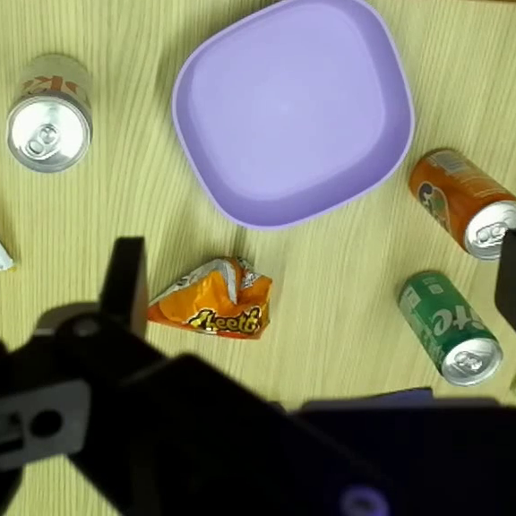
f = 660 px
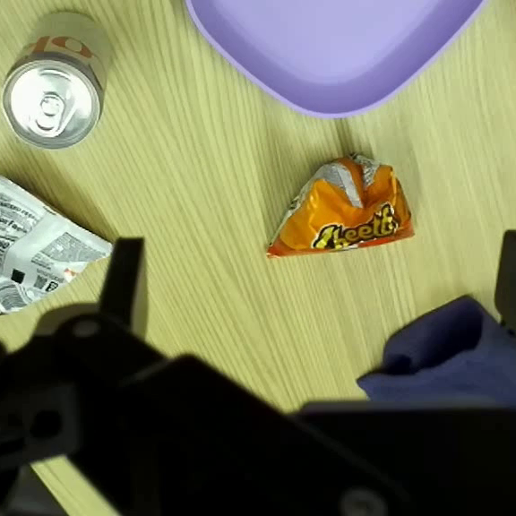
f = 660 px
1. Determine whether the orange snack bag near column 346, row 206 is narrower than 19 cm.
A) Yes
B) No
A
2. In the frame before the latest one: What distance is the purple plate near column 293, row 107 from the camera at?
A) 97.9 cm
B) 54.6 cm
B
